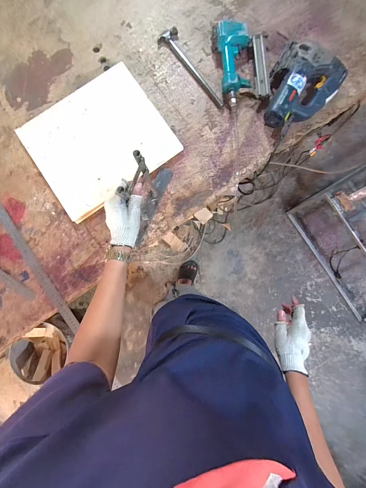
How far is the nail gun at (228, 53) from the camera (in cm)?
66.9
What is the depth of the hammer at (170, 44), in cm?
69.9
